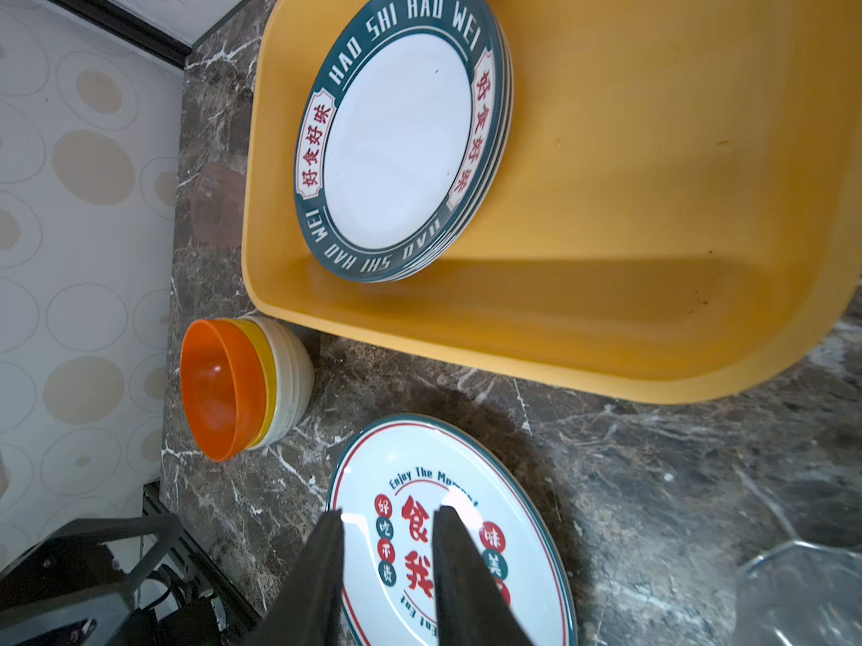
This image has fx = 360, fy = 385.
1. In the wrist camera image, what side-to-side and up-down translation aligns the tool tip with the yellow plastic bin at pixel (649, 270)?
right: 13.9 cm and up: 2.4 cm
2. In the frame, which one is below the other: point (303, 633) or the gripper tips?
point (303, 633)
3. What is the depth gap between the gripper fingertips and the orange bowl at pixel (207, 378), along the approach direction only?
approximately 22.7 cm
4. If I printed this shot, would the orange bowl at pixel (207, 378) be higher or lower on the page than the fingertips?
higher
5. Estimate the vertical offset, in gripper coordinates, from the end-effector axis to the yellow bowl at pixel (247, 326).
down: 5.7 cm
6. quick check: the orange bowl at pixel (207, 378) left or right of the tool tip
left
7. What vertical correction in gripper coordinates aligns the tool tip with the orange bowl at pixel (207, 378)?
down: 11.5 cm
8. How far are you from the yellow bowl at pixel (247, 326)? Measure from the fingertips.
approximately 25.2 cm
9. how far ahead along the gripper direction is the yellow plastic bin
approximately 11.8 cm
